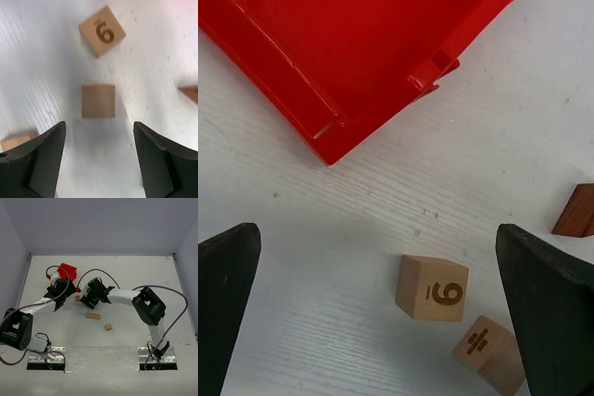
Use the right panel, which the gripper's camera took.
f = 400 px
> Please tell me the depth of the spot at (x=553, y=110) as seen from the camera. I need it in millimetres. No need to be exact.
268 millimeters.
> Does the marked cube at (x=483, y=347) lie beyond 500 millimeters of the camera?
No.
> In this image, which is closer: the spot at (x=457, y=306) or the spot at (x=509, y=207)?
The spot at (x=457, y=306).
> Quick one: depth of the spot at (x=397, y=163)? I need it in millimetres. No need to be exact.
234 millimeters.
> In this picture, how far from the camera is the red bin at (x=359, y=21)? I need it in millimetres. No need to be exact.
225 millimeters.
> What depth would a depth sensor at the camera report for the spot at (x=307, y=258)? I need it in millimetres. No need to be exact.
218 millimeters.
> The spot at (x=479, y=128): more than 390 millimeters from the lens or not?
No.
